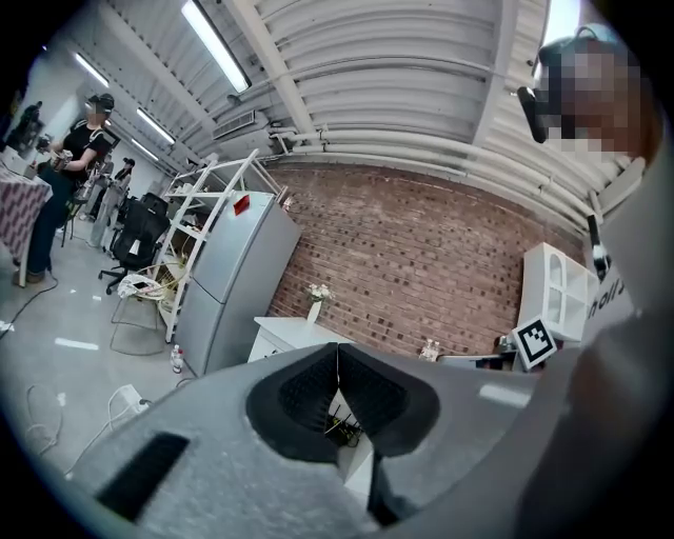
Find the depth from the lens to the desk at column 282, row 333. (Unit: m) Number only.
0.79
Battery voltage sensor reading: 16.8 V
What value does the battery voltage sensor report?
The battery voltage sensor reports 16.8 V.
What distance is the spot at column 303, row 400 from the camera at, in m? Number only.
0.07
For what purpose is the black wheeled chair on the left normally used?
Sitting at a desk
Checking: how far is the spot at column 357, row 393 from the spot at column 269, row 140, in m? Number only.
2.68
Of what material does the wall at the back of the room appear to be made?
Brick
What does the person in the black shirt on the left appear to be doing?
The person is standing beside a cloth-covered table and handling something with both hands.
